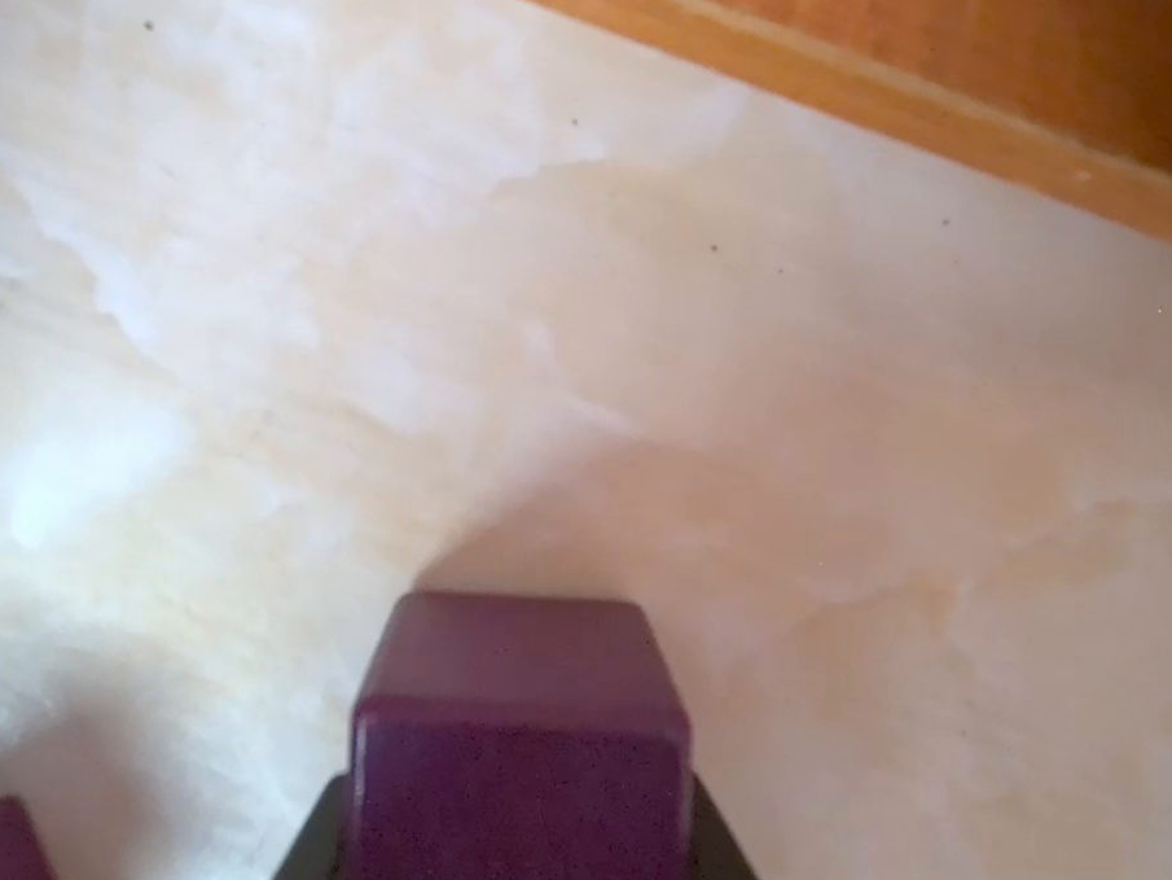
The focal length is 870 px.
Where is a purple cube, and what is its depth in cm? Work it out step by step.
Position in the image: (525, 735)
Opposite edges: (347, 821), (688, 837)
Size in pixels = √((688 − 347)² + (837 − 821)²) = 341 px
Real size ≈ 3.0 cm
Depth = focal length × real size ÷ size in pixels = 870 × 3.0 ÷ 341 = 7.7 cm
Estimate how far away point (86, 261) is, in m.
0.10
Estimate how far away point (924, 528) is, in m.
0.10
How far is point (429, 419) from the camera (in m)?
0.10
